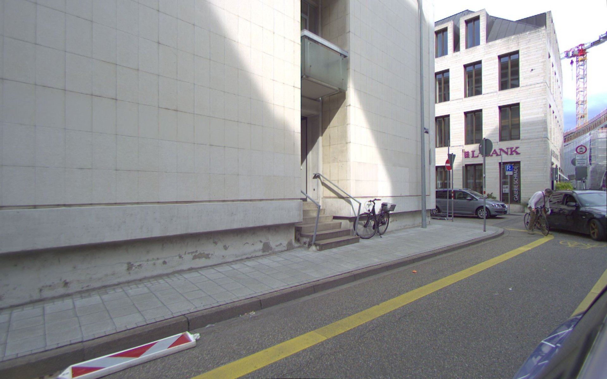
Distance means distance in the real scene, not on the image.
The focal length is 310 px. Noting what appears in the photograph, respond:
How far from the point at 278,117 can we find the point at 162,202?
301 centimetres

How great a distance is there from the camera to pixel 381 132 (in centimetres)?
987

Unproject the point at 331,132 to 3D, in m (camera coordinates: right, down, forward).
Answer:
(0.95, -1.51, 9.28)

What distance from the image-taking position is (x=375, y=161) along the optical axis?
9.67 m

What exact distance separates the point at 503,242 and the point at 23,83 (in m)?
10.9

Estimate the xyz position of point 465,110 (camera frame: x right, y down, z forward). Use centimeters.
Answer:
(1320, -581, 2497)

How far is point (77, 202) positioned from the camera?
432cm

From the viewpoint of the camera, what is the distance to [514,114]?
2604 centimetres

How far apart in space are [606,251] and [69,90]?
11178mm

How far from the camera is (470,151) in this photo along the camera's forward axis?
80.9 ft

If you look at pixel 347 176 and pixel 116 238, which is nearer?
pixel 116 238

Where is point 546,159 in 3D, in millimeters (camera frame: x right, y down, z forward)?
(16767, -1749, 21332)

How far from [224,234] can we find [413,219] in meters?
8.07

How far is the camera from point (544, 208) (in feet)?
36.0

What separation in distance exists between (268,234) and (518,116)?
28436mm

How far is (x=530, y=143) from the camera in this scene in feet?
72.0

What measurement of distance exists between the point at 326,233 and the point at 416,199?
530cm

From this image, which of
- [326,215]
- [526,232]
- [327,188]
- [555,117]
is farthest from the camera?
[555,117]

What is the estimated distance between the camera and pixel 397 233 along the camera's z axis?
9721mm

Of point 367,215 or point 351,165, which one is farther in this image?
point 367,215

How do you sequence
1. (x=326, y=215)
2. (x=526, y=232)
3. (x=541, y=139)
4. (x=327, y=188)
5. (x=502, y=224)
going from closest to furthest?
(x=326, y=215) → (x=327, y=188) → (x=526, y=232) → (x=502, y=224) → (x=541, y=139)

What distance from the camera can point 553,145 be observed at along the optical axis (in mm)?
22248

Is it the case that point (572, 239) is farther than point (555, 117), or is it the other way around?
point (555, 117)
